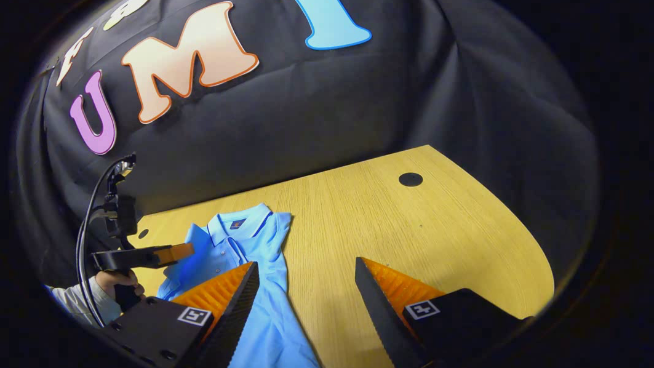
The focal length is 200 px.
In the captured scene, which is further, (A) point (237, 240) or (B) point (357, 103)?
(B) point (357, 103)

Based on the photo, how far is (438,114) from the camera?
519mm

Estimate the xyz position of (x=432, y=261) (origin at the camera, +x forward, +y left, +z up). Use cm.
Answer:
(24.0, -15.9, -12.9)

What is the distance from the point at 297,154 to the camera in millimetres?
500

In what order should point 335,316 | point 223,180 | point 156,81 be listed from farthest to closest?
point 223,180
point 156,81
point 335,316

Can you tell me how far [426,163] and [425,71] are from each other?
0.312 m

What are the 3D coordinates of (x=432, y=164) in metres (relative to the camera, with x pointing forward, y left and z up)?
(0.452, -0.272, 0.056)

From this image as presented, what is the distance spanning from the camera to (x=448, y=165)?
0.428 meters

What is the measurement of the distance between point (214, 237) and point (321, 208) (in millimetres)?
258

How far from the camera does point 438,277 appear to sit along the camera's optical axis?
213 mm

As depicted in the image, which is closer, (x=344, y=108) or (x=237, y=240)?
(x=237, y=240)

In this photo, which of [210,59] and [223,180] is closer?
[210,59]

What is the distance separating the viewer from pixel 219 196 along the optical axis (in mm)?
534

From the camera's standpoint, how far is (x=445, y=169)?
416 millimetres

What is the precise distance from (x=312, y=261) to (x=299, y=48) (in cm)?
49.1

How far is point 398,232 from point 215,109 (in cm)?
48.5

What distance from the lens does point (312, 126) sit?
0.462 metres

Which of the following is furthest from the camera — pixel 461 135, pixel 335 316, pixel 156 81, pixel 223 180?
pixel 461 135

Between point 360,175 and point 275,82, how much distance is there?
323 millimetres

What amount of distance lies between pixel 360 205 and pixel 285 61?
39.4cm

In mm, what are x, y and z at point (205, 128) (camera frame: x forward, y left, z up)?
(398, 294, 156)

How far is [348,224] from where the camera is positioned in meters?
0.353

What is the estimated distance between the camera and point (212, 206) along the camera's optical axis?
510mm
